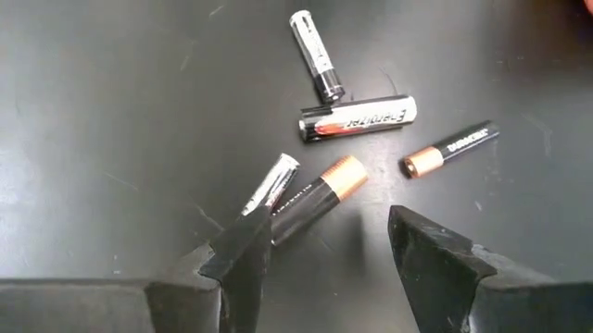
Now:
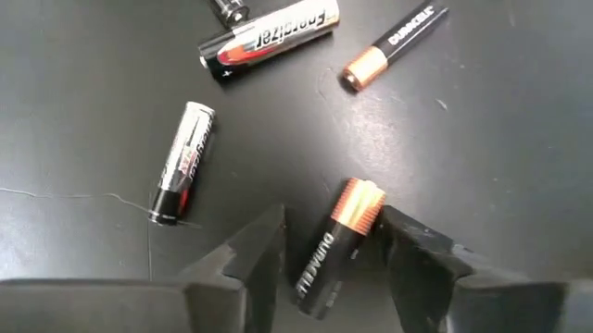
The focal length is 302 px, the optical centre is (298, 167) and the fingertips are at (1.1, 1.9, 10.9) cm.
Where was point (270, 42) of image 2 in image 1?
[357, 125]
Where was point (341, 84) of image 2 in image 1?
[400, 168]
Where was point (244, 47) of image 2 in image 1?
[337, 125]
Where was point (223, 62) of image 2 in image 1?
[318, 131]
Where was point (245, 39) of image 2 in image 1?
[339, 118]
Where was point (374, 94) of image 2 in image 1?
[426, 184]
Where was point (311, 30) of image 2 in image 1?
[390, 124]
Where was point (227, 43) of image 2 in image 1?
[325, 117]
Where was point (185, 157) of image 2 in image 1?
[270, 197]
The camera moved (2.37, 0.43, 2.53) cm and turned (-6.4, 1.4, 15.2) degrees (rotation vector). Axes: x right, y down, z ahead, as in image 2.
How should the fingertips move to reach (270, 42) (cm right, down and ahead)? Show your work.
Same point in image 1: (357, 125)
Lens distortion: small
Corrected for the turn = (357, 125) rotated by (6.4, -1.4, -15.2) degrees = (333, 77)
Disparity in x = 333 − 270 = 63 px
Pixels from centre = 333 − 298 = 35 px
Depth = (focal length × move right − pixels from centre × move ahead) ÷ disparity = (302 × 2.37 − 35 × 2.53) ÷ 63 = (715.74 − 88.55) ÷ 63 = 627.19 ÷ 63 = 10.0 cm
Right of the camera = (x − centre x) × depth ÷ focal length = (270 − 298) × 10.0 ÷ 302 = -0.9 cm
Down from the camera = (y − centre y) × depth ÷ focal length = (42 − 167) × 10.0 ÷ 302 = -4.1 cm
From the fingertips = (right, down, depth) − fingertips = (-0.9, -4.1, 10.0) − (1.1, 1.9, 10.9) = (-2.0, -6.0, -0.9) cm
Would the fingertips close on that exact spot? no
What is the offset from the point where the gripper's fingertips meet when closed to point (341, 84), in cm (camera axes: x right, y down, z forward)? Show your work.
Same point in image 1: (400, 168)
Lens distortion: small
Corrected for the turn = (400, 168) rotated by (6.4, -1.4, -15.2) degrees = (385, 109)
Disparity in x = 385 − 341 = 44 px
Pixels from centre = 385 − 298 = 87 px
Depth = (focal length × move right − pixels from centre × move ahead) ÷ disparity = (302 × 2.37 − 87 × 2.53) ÷ 44 = (715.74 − 220.11) ÷ 44 = 495.63 ÷ 44 = 11.3 cm
Right of the camera = (x − centre x) × depth ÷ focal length = (341 − 298) × 11.3 ÷ 302 = 1.6 cm
Down from the camera = (y − centre y) × depth ÷ focal length = (84 − 167) × 11.3 ÷ 302 = -3.1 cm
From the fingertips = (right, down, depth) − fingertips = (1.6, -3.1, 11.3) − (1.1, 1.9, 10.9) = (0.5, -5.0, 0.4) cm
Would the fingertips close on that exact spot? no
